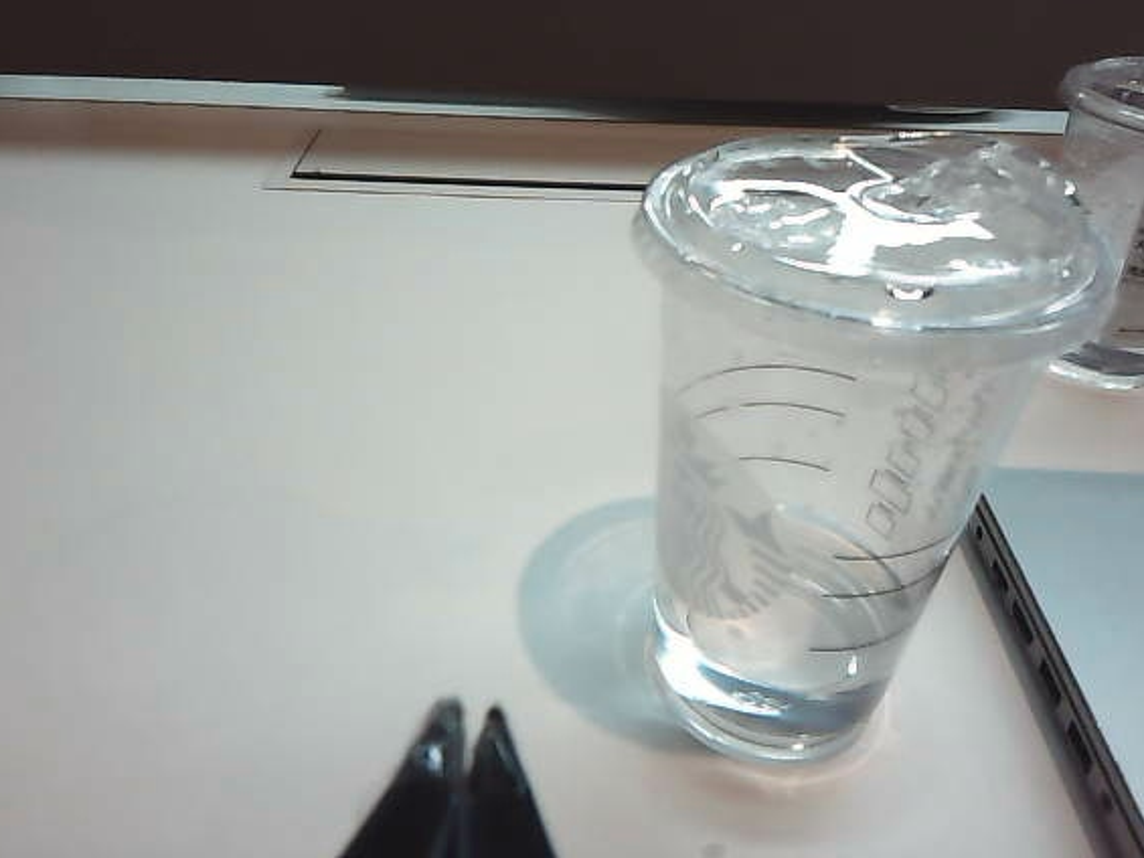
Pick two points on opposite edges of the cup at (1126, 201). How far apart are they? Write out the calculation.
True size ~ 15.0 cm
Edge pixels: (1120, 389), (1132, 58)
Size in the image = sqrt((1132 - 1120)**2 + (389 - 58)**2) = 331 px
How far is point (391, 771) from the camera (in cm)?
24.4
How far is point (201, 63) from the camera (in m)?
0.68
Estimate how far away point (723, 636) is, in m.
0.23
